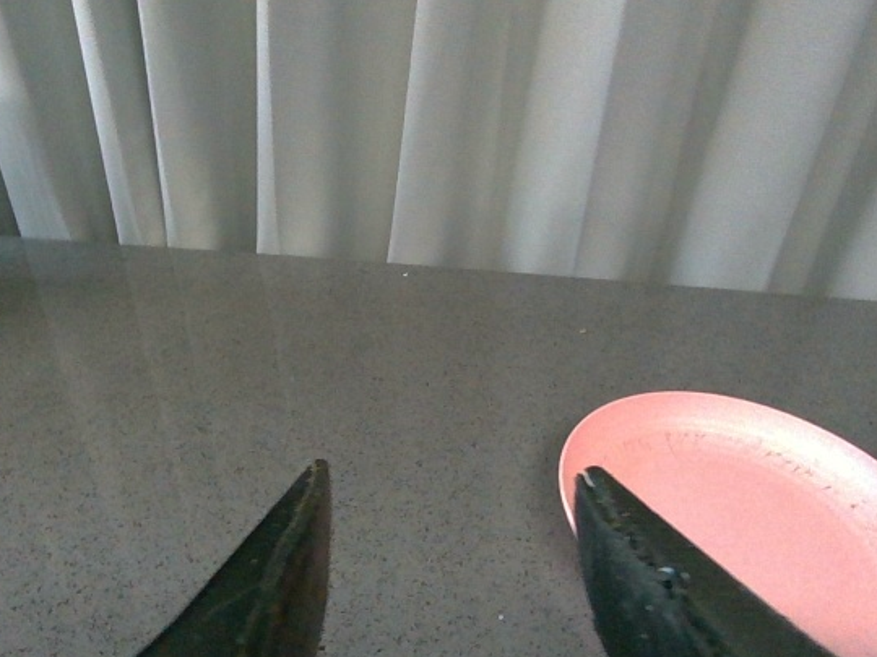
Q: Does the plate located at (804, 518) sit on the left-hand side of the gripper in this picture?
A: no
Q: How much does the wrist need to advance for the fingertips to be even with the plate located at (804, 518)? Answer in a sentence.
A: The forward distance from the fingertips along the gripper's axis to the plate located at (804, 518) is 22.8 cm.
